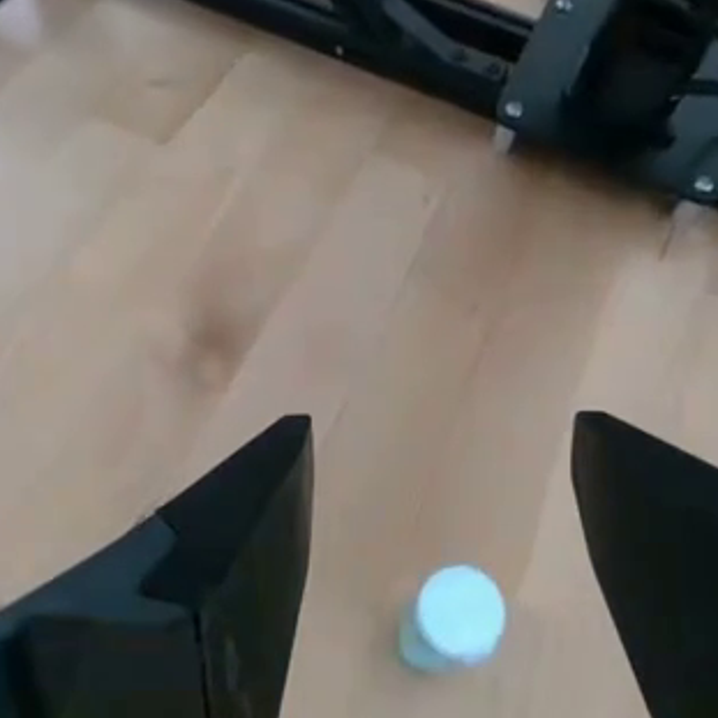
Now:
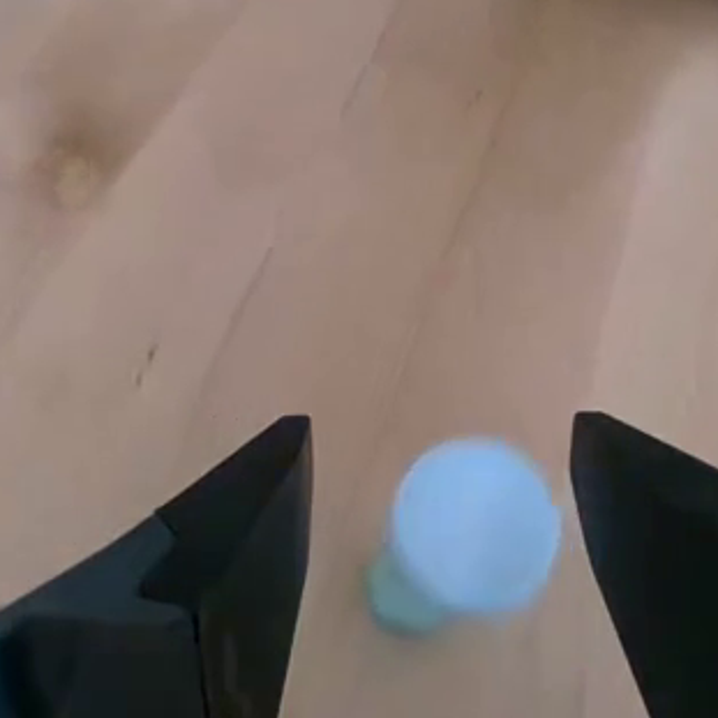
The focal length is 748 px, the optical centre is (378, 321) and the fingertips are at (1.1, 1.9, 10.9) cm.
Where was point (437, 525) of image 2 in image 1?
[440, 613]
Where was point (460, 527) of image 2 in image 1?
[453, 618]
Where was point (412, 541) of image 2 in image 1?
[426, 620]
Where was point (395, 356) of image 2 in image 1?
[417, 496]
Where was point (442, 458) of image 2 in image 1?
[444, 581]
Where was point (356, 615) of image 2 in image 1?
[389, 662]
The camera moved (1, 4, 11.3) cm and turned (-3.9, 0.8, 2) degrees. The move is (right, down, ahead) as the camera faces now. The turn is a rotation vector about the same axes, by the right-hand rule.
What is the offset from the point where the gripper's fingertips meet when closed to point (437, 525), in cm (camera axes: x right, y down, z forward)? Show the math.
In image 1: (440, 613)
Lens distortion: small, but the shift is too small to rely on once the turn is undone
Depth ≈ 11.4 cm
Right of the camera = (x - centre x) * depth / focal length = (437 - 378) * 11.4 / 748 = 0.9 cm
Down from the camera = (y - centre y) * depth / focal length = (525 - 321) * 11.4 / 748 = 3.1 cm
Offset = (right, down, depth) - fingertips = (0.9, 3.1, 11.4) - (1.1, 1.9, 10.9) = (-0.2, 1.2, 0.5) cm
Between the fingers? maybe
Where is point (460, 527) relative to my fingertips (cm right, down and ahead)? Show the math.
In image 1: (453, 618)
Lens distortion: small, but the shift is too small to rely on once the turn is undone
Depth ≈ 11.4 cm
Right of the camera = (x - centre x) * depth / focal length = (460 - 378) * 11.4 / 748 = 1.2 cm
Down from the camera = (y - centre y) * depth / focal length = (527 - 321) * 11.4 / 748 = 3.1 cm
Offset = (right, down, depth) - fingertips = (1.2, 3.1, 11.4) - (1.1, 1.9, 10.9) = (0.1, 1.2, 0.5) cm
Between the fingers? maybe
